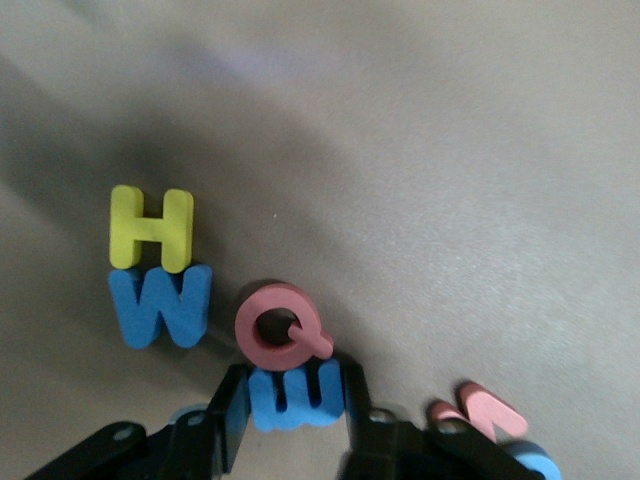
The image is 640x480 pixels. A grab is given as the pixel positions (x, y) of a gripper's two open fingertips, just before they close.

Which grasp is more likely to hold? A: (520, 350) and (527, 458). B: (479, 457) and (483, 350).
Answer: B

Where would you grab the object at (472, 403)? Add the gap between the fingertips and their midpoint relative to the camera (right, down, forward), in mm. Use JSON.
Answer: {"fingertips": [[469, 444], [491, 360]], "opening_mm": 36, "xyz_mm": [63, 65, 154]}

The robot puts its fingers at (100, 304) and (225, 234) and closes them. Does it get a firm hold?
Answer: Yes

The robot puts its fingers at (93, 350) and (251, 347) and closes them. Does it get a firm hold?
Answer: No

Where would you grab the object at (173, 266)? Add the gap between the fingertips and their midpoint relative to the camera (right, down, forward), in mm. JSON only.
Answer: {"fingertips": [[94, 264], [240, 270]], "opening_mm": 60, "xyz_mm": [-62, 10, 154]}

